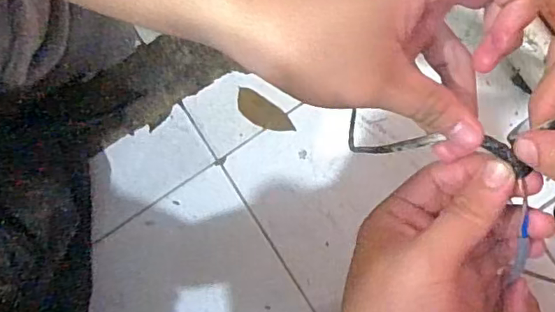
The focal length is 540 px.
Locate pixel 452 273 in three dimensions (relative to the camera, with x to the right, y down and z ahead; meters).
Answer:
(0.075, 0.050, 0.227)

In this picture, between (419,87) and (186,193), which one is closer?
(419,87)

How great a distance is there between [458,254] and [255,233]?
0.514 meters

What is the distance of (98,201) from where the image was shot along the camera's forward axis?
75.1 cm

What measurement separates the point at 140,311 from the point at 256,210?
0.196m

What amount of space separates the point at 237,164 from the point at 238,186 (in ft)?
0.095

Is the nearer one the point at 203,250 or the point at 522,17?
the point at 522,17

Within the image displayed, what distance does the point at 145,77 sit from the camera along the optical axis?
0.760m

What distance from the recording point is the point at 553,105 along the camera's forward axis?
223 millimetres

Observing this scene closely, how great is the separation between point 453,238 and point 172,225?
1.841 feet

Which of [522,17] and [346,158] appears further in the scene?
[346,158]

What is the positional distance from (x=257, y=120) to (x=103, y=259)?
26.8 cm

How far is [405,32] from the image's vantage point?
0.225m

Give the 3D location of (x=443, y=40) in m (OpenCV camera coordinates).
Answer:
(0.082, -0.057, 0.253)

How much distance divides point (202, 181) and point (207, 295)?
0.488 feet

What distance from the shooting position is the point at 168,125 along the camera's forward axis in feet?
2.482

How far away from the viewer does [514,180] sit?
234mm

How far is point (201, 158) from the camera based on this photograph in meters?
0.745

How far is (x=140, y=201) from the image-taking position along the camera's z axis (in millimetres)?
752

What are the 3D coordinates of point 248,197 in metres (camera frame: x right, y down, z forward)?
(-0.036, 0.054, 0.730)

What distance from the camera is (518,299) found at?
0.273 metres
